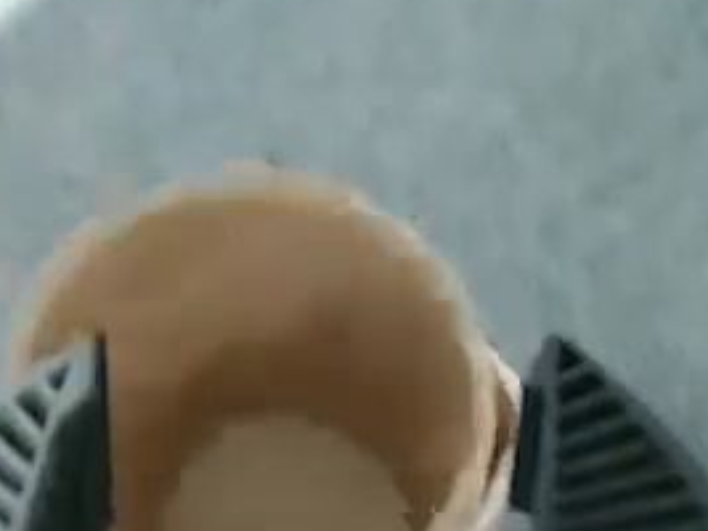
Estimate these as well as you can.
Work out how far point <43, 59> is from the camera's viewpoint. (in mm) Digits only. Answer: 373
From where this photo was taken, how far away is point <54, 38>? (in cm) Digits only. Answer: 37.5
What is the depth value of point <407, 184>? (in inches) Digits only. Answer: 14.1
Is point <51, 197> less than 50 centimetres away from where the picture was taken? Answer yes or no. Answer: yes
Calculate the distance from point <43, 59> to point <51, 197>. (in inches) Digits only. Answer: 2.0
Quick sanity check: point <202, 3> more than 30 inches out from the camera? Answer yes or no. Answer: no
